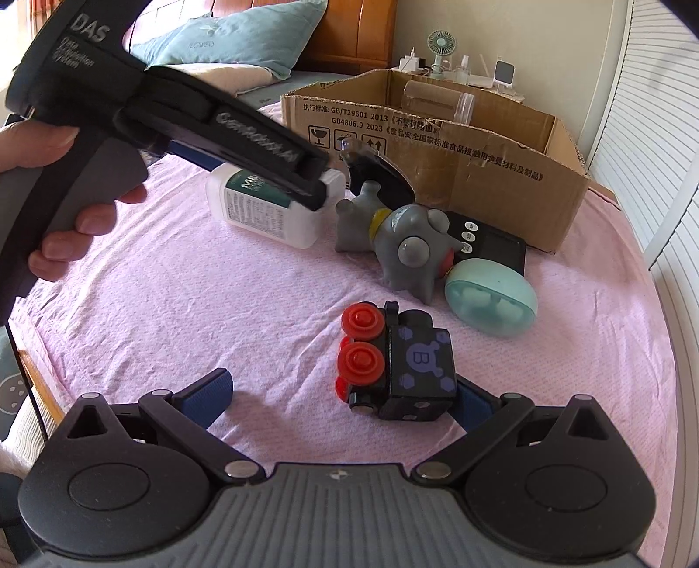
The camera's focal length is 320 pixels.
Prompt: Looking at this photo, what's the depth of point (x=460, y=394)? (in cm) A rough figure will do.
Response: It's about 12 centimetres away.

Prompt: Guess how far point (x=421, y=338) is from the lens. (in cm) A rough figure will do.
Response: Around 14 centimetres.

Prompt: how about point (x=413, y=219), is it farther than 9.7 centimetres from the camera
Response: yes

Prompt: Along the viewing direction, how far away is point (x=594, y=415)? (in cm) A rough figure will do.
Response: Around 7 centimetres.

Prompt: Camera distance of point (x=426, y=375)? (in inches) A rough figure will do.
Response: That's 5 inches.

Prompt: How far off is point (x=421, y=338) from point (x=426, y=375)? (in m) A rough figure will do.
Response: I get 0.02 metres.

